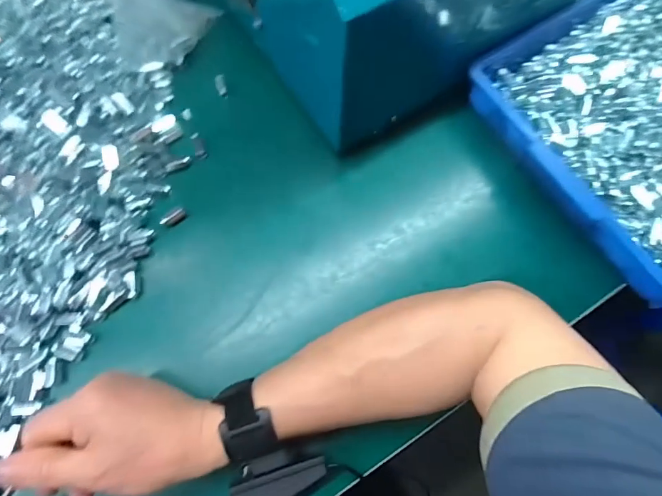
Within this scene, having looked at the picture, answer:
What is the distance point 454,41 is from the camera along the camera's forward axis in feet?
1.391

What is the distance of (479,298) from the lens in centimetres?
28.7

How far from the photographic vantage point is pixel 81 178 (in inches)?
14.21

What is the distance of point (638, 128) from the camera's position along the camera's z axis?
38.8 cm

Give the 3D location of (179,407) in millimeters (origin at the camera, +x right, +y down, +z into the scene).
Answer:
(-101, 108, 277)

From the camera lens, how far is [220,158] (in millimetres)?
401

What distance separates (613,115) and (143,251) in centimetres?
46.5

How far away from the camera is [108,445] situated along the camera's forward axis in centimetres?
26.0

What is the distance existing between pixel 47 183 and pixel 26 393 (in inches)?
6.68

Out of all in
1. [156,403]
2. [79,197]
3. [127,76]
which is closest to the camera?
[156,403]

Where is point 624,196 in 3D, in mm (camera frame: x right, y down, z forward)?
(272, -47, 368)

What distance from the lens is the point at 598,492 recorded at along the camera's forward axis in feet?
0.571

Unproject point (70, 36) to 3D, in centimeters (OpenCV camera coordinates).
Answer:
(-24.5, -19.9, 40.6)

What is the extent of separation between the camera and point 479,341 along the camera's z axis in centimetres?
26.8

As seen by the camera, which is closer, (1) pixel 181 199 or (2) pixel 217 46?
(1) pixel 181 199

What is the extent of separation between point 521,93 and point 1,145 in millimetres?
469

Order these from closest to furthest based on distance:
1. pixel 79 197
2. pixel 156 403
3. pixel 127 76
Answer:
pixel 156 403, pixel 79 197, pixel 127 76

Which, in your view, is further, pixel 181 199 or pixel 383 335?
pixel 181 199

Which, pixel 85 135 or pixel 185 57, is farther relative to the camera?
pixel 185 57

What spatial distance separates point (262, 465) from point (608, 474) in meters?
0.215

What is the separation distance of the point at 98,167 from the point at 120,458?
0.241 m

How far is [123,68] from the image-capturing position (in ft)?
1.329

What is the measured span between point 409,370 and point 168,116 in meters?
0.326
